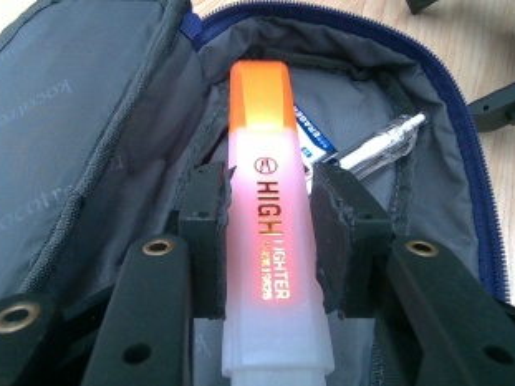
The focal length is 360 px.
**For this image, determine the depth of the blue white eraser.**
16.2 centimeters

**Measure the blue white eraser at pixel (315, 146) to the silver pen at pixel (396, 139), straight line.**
3.5 centimeters

